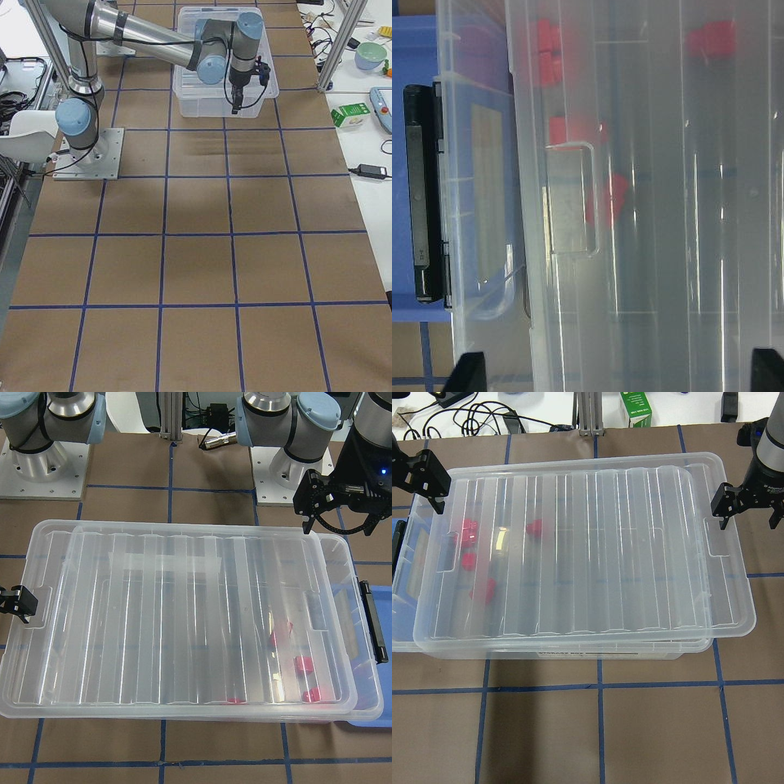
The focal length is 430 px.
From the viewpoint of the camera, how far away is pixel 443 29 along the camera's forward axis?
313mm

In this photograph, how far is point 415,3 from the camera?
47.6 centimetres

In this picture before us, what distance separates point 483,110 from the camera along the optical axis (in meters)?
0.367

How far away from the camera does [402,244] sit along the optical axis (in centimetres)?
50.2

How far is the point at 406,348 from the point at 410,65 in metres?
0.330

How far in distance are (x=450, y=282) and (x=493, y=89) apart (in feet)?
0.567

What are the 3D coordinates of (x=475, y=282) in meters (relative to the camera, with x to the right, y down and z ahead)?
(-0.093, 0.072, 0.356)

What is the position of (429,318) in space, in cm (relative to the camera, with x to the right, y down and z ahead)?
(-18.0, 13.9, 49.0)

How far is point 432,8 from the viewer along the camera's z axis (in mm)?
476

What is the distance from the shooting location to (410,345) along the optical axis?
1.686 feet

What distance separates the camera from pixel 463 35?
0.330m

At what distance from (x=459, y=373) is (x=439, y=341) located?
1.401 feet

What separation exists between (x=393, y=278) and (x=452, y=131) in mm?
267

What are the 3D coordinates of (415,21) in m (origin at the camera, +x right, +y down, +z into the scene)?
(-0.183, -0.185, 0.463)

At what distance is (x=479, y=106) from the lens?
36.1cm

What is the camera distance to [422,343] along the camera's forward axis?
513mm
